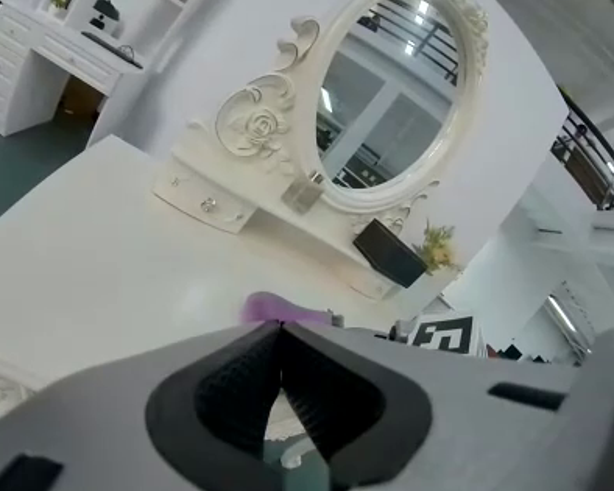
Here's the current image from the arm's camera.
Could you estimate how far the spot at pixel (444, 44) is from the camera? Use a full sentence. Answer: The camera depth at the spot at pixel (444, 44) is 237.9 centimeters.
Depth to the spot at pixel (222, 159), please. Use a full sentence. Answer: The spot at pixel (222, 159) is at a depth of 42.7 centimeters.
Distance from camera to the spot at pixel (413, 111): does it exceed 400 centimeters? Answer: Nope
What distance separates the spot at pixel (131, 116) from the camera? Use a full sentence. Answer: The spot at pixel (131, 116) has a depth from the camera of 132.8 centimeters.
how far apart the spot at pixel (315, 187) and the spot at pixel (215, 348)
Use a full sentence. Answer: From the spot at pixel (315, 187) to the spot at pixel (215, 348) it is 43.3 centimeters.
